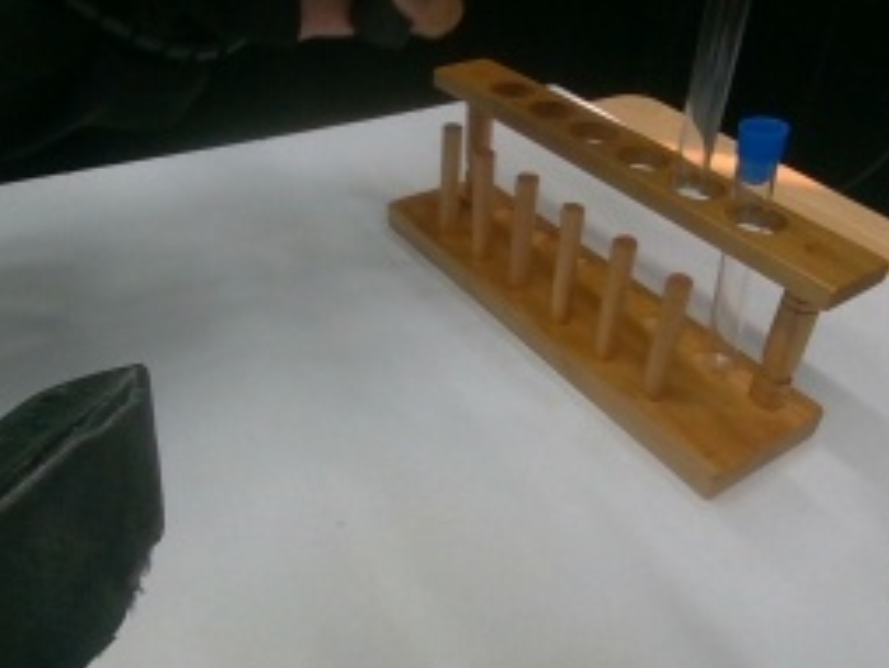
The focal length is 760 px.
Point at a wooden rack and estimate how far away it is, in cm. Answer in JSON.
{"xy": [715, 414], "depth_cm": 30.6}
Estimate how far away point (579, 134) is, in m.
0.353
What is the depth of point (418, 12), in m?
0.286
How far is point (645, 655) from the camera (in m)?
0.239
